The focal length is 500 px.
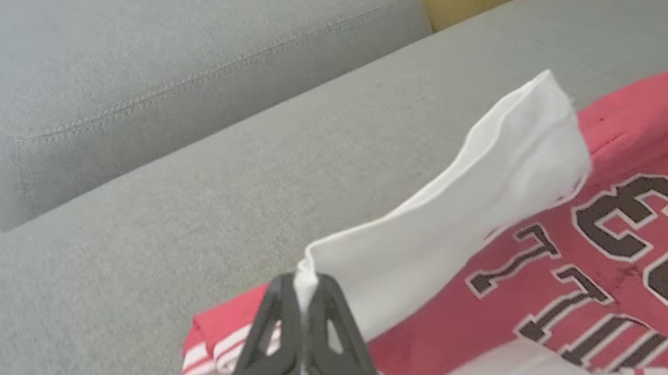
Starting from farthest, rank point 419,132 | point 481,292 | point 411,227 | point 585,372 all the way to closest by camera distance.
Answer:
point 419,132 > point 481,292 > point 585,372 > point 411,227

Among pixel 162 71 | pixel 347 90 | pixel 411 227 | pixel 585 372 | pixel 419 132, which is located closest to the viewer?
pixel 411 227

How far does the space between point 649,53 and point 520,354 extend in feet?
1.026

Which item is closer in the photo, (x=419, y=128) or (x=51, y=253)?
(x=51, y=253)

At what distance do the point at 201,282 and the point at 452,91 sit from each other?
0.784 feet

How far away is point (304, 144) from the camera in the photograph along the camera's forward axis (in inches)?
13.97

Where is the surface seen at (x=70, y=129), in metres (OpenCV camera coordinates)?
(-0.245, -0.055, 0.456)

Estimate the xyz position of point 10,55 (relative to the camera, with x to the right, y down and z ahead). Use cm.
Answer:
(-34.3, -14.1, 52.2)

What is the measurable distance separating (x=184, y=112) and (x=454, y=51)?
0.261 metres

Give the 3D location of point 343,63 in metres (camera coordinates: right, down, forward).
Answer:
(0.010, -0.141, 0.594)

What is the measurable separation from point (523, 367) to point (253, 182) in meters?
0.192

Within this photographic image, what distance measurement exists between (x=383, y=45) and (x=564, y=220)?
1.323ft

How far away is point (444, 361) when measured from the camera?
22.0 centimetres

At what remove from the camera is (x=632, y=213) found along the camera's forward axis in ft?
0.926

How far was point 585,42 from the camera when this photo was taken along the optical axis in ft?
1.445

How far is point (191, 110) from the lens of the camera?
507 mm

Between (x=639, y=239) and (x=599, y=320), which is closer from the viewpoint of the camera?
(x=599, y=320)

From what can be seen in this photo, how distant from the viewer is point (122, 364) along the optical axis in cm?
22.6

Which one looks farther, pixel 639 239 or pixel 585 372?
pixel 639 239

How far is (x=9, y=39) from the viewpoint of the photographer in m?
0.546

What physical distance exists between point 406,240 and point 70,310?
20.7 centimetres

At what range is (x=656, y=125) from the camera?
0.925ft

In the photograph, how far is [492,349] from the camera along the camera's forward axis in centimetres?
22.4
